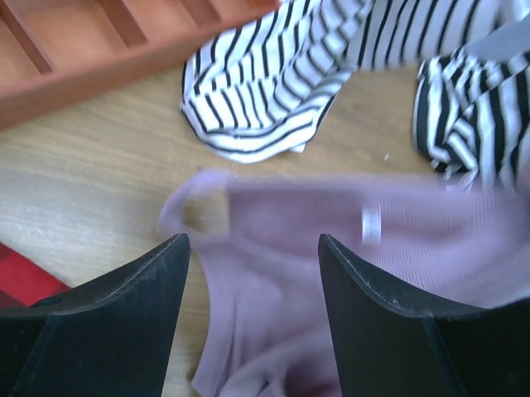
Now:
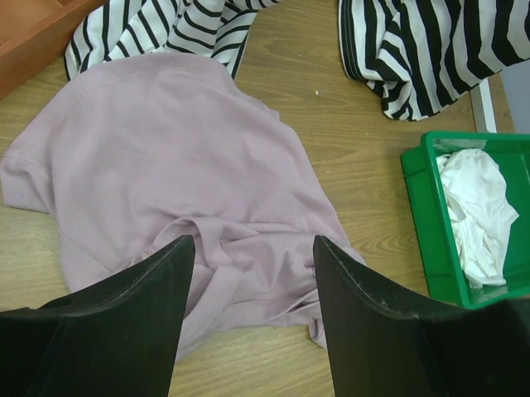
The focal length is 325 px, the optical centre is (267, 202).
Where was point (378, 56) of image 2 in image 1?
[446, 141]
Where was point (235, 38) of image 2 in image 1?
[330, 88]
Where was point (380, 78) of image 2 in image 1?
[445, 160]
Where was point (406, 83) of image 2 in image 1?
[468, 171]
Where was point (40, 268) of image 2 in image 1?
[108, 247]
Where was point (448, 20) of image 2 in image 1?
[519, 124]
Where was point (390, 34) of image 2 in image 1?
[460, 124]
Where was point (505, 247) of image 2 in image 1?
out of view
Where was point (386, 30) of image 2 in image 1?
[457, 119]
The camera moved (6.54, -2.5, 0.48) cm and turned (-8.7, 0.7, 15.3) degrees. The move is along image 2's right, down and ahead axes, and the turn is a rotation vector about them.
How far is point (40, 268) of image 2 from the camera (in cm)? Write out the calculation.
In image 1: (108, 247)
Lens distortion: small
With the camera's turn undone = (108, 247) rotated by (8.7, -0.7, -15.3) degrees = (117, 238)
Shift in x = 117 - 40 = 77 px
Pixels from centre = 117 - 267 = -150 px
Depth = (focal length × move right - pixels from centre × move ahead) / shift = (325 × 6.54 - (-150) × 0.48) / 77 = (2125.5 - (-72)) / 77 = 2197.5 / 77 = 28.5 cm
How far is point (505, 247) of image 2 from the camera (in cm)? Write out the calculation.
In image 1: out of view, so can't triangulate
Depth ≈ 53.2 cm
